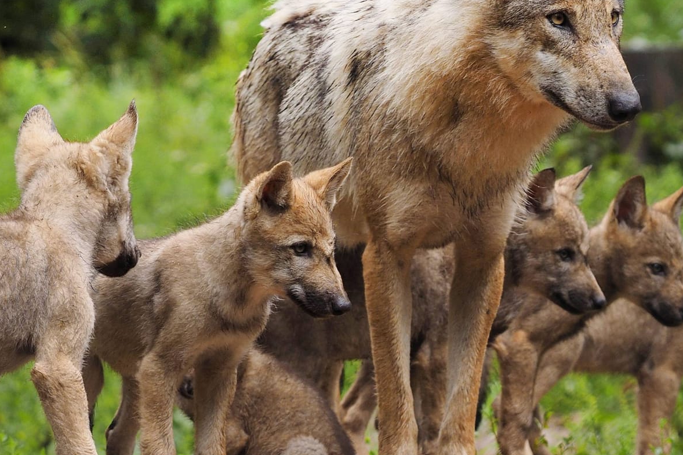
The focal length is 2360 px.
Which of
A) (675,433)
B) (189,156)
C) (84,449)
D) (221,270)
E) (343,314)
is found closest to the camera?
(84,449)

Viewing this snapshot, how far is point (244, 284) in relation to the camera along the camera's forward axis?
10.3 m

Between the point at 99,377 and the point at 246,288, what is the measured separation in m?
1.19

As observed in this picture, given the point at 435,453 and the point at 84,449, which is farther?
the point at 435,453

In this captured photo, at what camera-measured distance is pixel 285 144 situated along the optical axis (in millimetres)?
12965

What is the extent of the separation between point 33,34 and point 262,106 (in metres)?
22.0

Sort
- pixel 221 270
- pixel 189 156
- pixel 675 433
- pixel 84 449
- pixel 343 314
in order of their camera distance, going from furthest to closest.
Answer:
pixel 189 156 → pixel 675 433 → pixel 343 314 → pixel 221 270 → pixel 84 449

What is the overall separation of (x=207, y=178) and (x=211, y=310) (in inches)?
558

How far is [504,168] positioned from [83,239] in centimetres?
243

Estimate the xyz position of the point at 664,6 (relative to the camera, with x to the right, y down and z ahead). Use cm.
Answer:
(472, -322, 3435)

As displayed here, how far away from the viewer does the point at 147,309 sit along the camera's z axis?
10539mm

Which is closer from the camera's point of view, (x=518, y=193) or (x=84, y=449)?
(x=84, y=449)

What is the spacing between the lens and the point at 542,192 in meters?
13.4

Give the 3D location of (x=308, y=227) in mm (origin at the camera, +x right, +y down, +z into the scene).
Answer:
(-141, 0, 10172)

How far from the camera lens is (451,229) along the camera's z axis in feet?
37.2

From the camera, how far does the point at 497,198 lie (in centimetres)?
1128

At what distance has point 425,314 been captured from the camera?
1305cm

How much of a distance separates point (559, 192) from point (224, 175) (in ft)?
35.4

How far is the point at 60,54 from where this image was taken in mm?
34471

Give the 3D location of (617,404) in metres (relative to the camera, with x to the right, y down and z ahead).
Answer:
(2.27, 1.46, 19.45)

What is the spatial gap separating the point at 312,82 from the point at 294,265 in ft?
9.10

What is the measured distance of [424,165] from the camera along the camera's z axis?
11030 mm

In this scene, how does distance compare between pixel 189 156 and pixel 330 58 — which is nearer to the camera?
pixel 330 58
